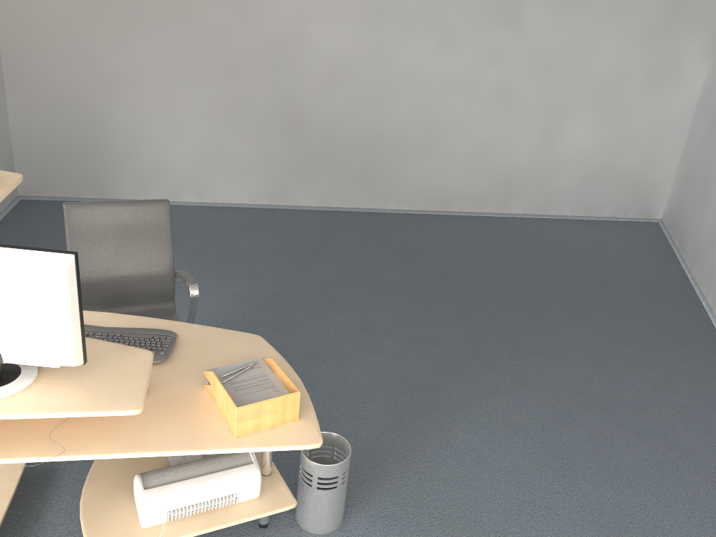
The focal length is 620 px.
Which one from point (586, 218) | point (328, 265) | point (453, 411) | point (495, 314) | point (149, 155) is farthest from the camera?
point (586, 218)

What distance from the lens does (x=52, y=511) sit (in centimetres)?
256

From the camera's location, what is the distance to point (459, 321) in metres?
4.49

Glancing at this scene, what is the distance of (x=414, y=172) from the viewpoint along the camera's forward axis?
655 cm

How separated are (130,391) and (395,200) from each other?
4987 mm

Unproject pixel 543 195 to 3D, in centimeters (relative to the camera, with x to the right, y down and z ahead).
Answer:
(208, -82, 695)

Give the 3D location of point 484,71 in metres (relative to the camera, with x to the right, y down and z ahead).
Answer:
(1.27, -1.98, 6.25)

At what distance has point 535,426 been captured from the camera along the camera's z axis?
11.2 feet

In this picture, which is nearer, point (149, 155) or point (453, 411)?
point (453, 411)

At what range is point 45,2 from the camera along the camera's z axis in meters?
5.30

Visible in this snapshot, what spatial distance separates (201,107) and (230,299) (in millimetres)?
2336

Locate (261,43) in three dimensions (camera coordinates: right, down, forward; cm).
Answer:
(-89, -209, 575)

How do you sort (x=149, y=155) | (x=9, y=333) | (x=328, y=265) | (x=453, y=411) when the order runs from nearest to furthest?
1. (x=9, y=333)
2. (x=453, y=411)
3. (x=328, y=265)
4. (x=149, y=155)

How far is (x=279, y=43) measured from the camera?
5777 millimetres

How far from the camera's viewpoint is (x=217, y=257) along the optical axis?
510 centimetres

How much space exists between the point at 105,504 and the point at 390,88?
15.9ft

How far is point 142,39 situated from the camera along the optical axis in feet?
18.2

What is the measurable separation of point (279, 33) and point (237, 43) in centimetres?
40

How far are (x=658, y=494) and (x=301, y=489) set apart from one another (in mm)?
1770

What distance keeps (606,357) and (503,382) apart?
0.91m

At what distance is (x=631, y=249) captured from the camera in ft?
20.8

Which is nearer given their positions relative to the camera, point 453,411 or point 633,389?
point 453,411

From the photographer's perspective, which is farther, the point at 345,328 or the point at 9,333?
the point at 345,328
